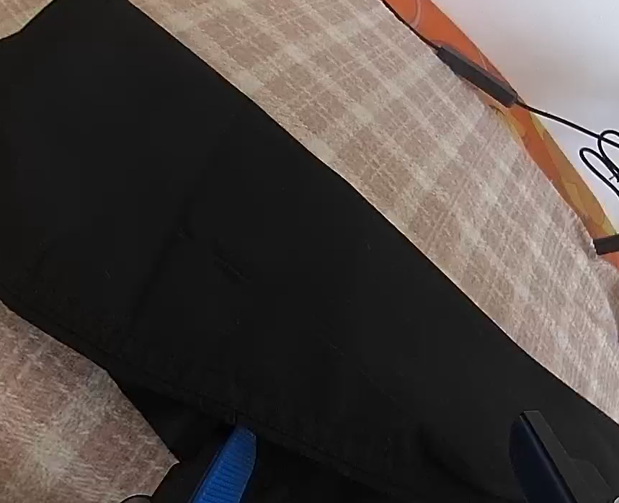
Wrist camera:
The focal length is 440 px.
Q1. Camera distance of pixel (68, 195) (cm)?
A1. 11.7 cm

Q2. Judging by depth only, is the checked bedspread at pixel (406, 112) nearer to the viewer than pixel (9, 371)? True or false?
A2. false

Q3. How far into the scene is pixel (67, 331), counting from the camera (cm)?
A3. 10.7 cm

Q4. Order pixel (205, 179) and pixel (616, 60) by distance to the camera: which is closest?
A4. pixel (205, 179)

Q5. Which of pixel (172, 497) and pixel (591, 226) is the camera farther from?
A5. pixel (591, 226)

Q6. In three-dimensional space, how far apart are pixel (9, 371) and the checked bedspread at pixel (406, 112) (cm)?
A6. 22.3 cm

